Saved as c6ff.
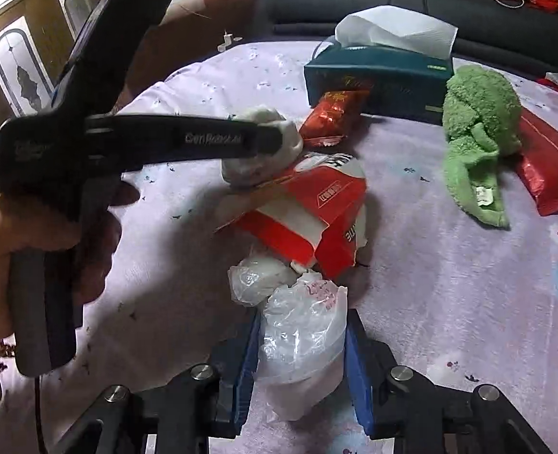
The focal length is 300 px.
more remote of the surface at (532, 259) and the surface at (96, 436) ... The surface at (532, 259)
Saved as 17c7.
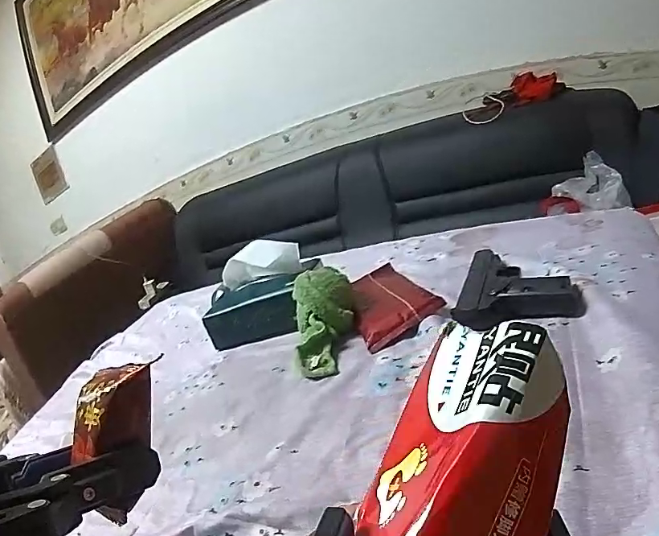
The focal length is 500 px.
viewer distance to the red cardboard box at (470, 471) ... 3 inches
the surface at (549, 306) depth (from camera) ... 16 inches
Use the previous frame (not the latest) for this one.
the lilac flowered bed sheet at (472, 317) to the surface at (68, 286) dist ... 8 inches
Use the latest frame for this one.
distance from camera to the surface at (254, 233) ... 73 inches
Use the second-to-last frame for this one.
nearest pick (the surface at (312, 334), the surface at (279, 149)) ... The surface at (312, 334)
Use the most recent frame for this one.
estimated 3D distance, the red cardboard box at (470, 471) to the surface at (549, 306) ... 14 inches
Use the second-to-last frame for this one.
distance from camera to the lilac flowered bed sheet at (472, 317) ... 5 inches
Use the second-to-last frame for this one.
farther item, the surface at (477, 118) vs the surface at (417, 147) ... The surface at (417, 147)
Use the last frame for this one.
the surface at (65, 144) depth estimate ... 98 inches
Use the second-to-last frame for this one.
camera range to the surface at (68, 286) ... 5 inches
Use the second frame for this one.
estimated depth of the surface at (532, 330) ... 4 inches
